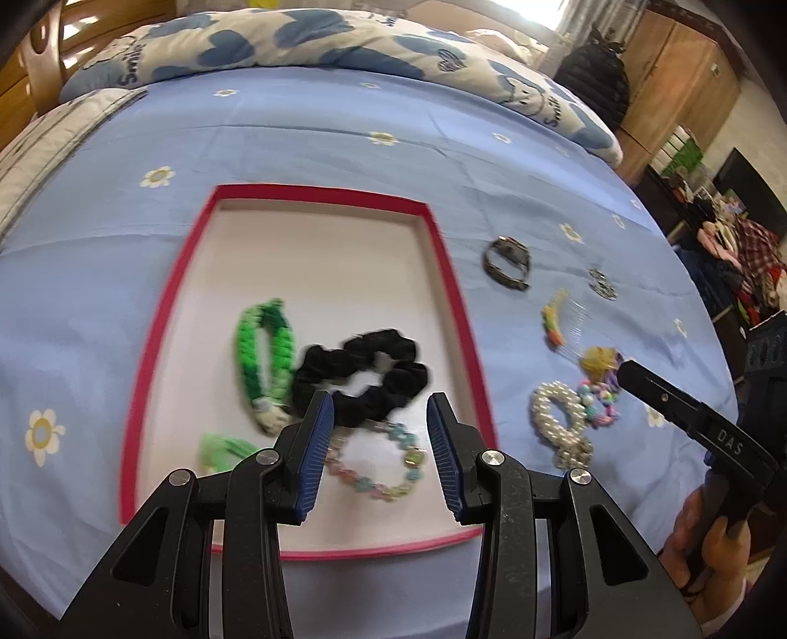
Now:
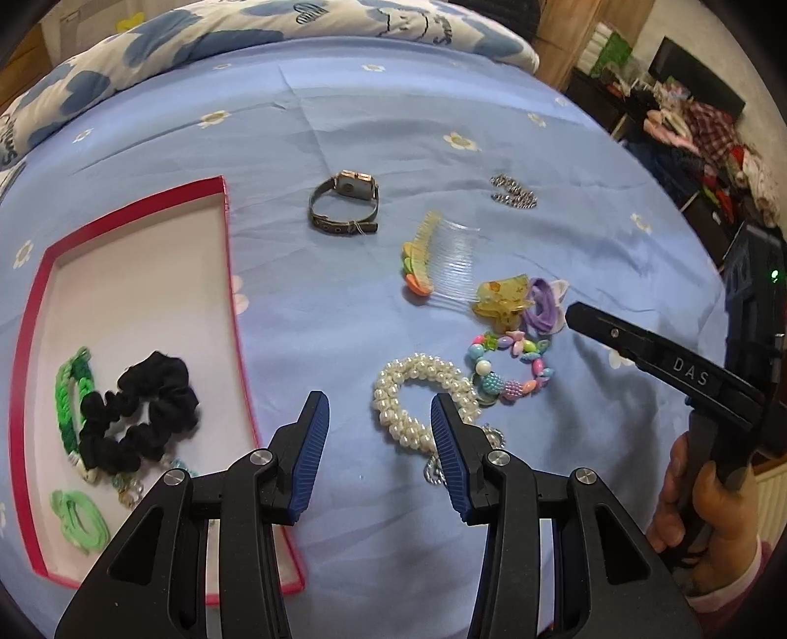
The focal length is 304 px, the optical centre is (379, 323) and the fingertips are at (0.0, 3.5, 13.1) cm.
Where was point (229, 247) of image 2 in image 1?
[451, 269]
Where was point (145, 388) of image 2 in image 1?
[381, 357]
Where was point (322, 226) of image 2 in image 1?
[494, 275]
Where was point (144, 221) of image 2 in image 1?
[334, 208]
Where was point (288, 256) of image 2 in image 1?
[473, 289]
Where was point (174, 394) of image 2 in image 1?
[412, 367]
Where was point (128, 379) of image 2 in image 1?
[362, 345]
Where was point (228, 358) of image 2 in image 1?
[443, 353]
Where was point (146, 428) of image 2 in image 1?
[388, 391]
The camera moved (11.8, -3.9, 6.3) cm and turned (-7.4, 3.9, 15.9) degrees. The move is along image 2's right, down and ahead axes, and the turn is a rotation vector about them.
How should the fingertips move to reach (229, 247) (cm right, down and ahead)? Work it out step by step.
In image 1: (451, 269)
Lens distortion: too large to triangulate
Depth by eye: about 19.2 cm
Right of the camera: about -10.6 cm
Down from the camera: about -5.4 cm
Offset = (right, down, depth) - fingertips = (-10.6, -5.4, 19.2) - (0.0, 3.5, 13.1) = (-10.6, -8.9, 6.1) cm
Between the fingers? no
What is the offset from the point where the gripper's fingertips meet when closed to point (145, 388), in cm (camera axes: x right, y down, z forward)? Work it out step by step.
In image 1: (381, 357)
Lens distortion: too large to triangulate
Depth by eye: about 13.0 cm
Right of the camera: about -13.1 cm
Down from the camera: about 3.6 cm
Offset = (right, down, depth) - fingertips = (-13.1, 3.6, 13.0) - (0.0, 3.5, 13.1) = (-13.1, 0.1, -0.1) cm
Between the fingers? no
